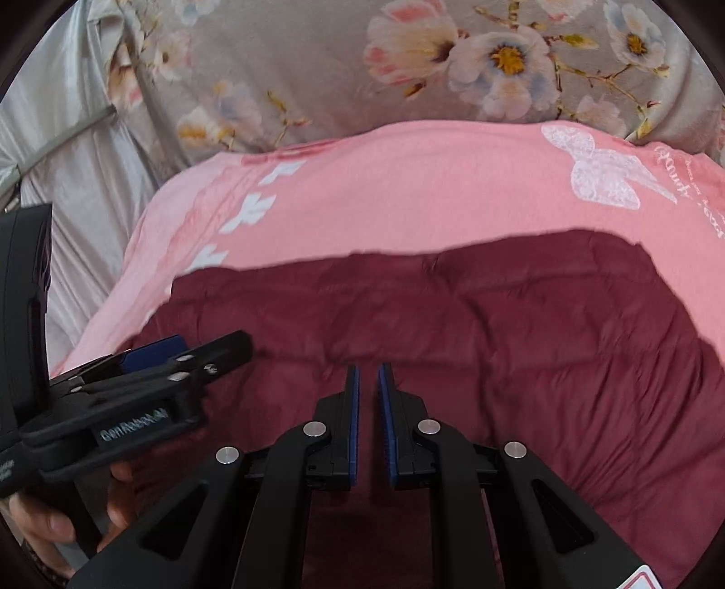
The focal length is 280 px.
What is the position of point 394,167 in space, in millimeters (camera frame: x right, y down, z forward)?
(47, -210, 394)

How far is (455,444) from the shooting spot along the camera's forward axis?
0.222 ft

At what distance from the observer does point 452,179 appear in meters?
0.33

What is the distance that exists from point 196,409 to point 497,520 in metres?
0.10

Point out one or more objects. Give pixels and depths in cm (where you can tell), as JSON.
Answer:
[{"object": "pink blanket", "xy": [408, 190], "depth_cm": 34.8}, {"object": "white butterfly", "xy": [592, 172]}]

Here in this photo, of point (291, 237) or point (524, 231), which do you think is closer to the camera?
point (524, 231)

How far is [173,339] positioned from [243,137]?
0.62 m

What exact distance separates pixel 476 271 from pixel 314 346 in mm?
113

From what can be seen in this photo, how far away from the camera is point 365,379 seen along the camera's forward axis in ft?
0.46

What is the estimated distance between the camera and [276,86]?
0.43 metres

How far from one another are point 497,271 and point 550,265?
0.04m

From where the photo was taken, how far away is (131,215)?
540mm

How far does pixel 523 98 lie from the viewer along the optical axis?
0.36 m

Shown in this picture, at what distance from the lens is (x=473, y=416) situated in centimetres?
11.3

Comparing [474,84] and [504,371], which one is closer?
[504,371]

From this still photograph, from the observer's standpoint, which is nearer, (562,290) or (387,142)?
(562,290)

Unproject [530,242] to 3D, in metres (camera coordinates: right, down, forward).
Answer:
(0.123, -0.045, 0.178)

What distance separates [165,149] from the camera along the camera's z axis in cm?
53.6
